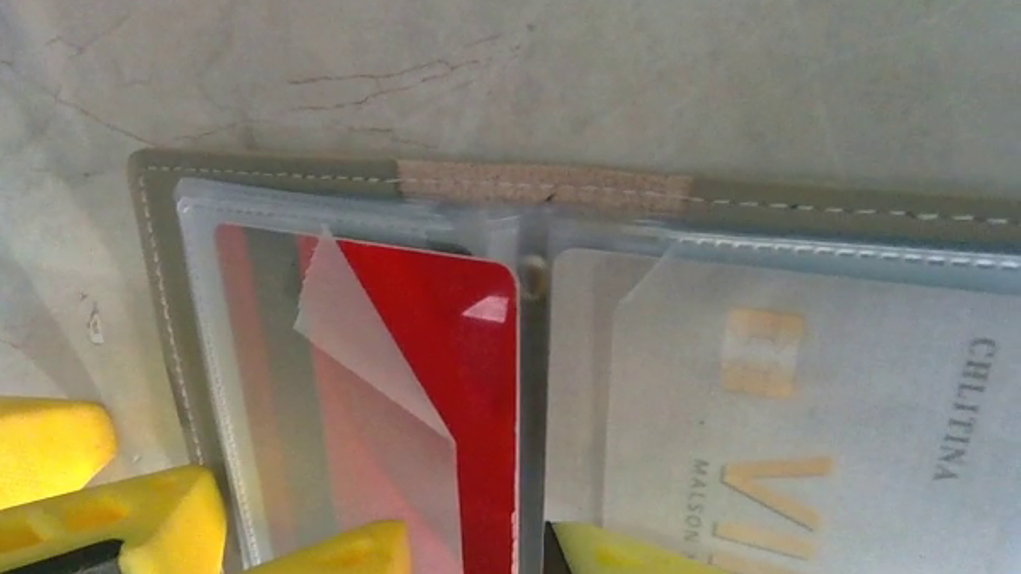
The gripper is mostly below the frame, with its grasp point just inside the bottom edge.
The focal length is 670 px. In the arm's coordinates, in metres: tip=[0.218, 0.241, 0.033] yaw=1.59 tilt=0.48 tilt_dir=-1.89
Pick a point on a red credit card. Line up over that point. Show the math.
Red credit card: pixel (444, 406)
Where the gripper would land: (520, 498)
Offset right in the picture ≈ -0.014 m
Offset up in the picture ≈ 0.013 m
Picture right, in the arm's axes = (cos(yaw), sin(yaw)) = (cos(1.59), sin(1.59)) = (-0.019, 1.000)
Picture up, in the arm's axes = (-sin(yaw), cos(yaw)) = (-1.000, -0.019)
Move = offset right × picture right + offset up × picture up = -0.014 × (-0.019, 1.000) + 0.013 × (-1.000, -0.019) = (-0.013, -0.014) m
Goal = tip + move = (0.218, 0.241) + (-0.013, -0.014) = (0.205, 0.227) m
Length of the move = √((-0.013)² + (-0.014)²) = 0.019 m
Lined up before the move (within 0.02 m)? 0.019 < 0.02, so yes
